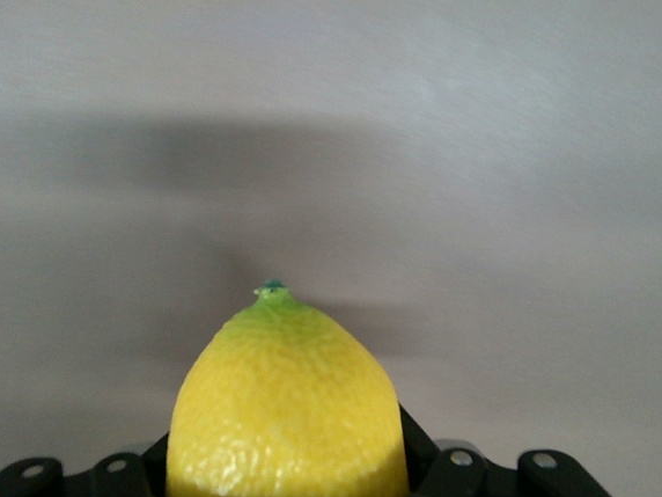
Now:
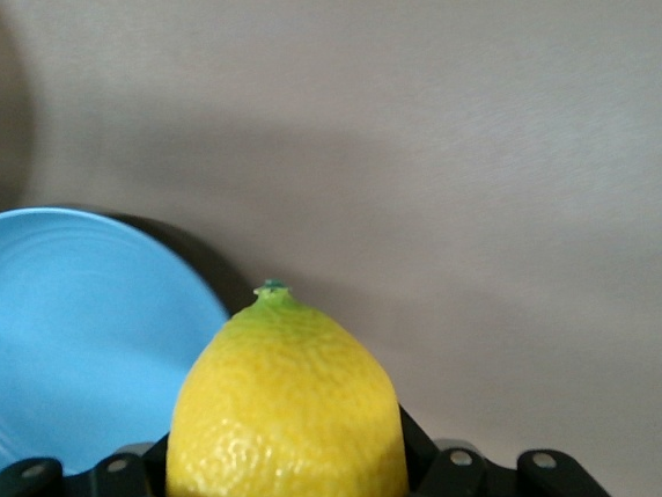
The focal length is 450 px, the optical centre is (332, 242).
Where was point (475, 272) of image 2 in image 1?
[57, 273]
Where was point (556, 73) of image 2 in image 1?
[58, 51]
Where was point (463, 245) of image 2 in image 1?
[35, 247]
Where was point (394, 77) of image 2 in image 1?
out of view
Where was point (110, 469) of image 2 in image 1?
on the gripper
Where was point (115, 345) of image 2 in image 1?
out of view
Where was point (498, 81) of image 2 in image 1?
[3, 70]
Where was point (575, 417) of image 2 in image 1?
hidden
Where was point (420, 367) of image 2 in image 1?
[43, 379]
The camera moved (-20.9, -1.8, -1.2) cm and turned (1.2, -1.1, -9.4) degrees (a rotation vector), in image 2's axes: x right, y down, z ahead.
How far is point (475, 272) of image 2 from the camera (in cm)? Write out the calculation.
Match in image 1: (57, 273)
Lens distortion: small
With the camera's turn undone = (57, 273) rotated by (-1.2, 1.1, 9.4) degrees = (66, 238)
Parallax in x = 66 − 475 = -409 px
Pixels from centre = 66 − 332 = -266 px
Depth = (focal length × move right − pixels from centre × move ahead) / parallax = (450 × (-20.9) − (-266) × (-1.2)) / (-409) = (-9405 − 319.2) / (-409) = -9724.2 / (-409) = 23.8 cm
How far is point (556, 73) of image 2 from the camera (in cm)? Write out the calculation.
Match in image 1: (58, 51)
Lens distortion: small
With the camera's turn undone = (58, 51) rotated by (-1.2, 1.1, 9.4) degrees = (105, 23)
Parallax in x = 105 − 556 = -451 px
Pixels from centre = 105 − 332 = -227 px
Depth = (focal length × move right − pixels from centre × move ahead) / parallax = (450 × (-20.9) − (-227) × (-1.2)) / (-451) = (-9405 − 272.4) / (-451) = -9677.4 / (-451) = 21.5 cm
